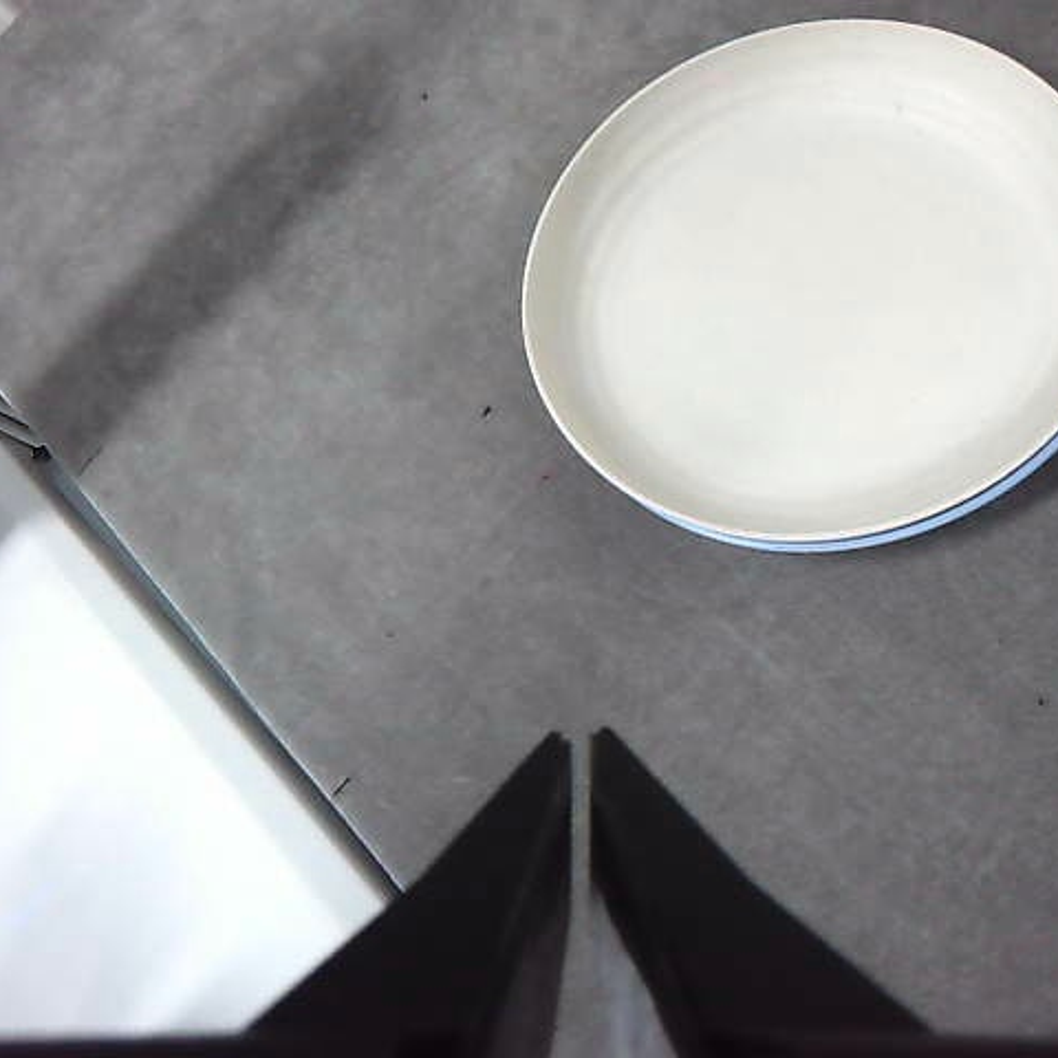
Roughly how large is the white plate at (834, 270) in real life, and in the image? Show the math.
True size ~ 19.9 cm
Edge pixels: (625, 491), (1038, 78)
Size in pixels = sqrt((1038 - 625)**2 + (491 - 78)**2) = 584 px
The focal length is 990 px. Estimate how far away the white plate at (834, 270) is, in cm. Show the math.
Depth = focal length * true size / size in pixels = 990 * 19.9 / 584 = 33.7 cm
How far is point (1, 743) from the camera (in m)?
0.43
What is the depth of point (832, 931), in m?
0.30
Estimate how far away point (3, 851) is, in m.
0.41
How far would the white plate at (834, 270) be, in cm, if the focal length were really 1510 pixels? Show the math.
Depth = focal length * true size / size in pixels = 1510 * 19.9 / 584 = 51.5 cm
